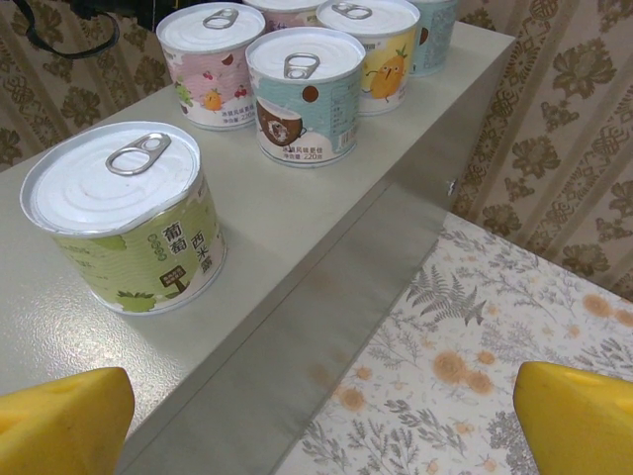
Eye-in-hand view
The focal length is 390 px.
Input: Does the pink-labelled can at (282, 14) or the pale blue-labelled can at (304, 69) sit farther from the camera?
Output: pink-labelled can
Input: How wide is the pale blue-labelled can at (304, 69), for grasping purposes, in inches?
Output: 2.6
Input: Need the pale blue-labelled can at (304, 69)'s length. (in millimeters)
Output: 95
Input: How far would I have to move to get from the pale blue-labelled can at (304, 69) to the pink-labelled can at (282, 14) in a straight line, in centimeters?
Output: 9.3
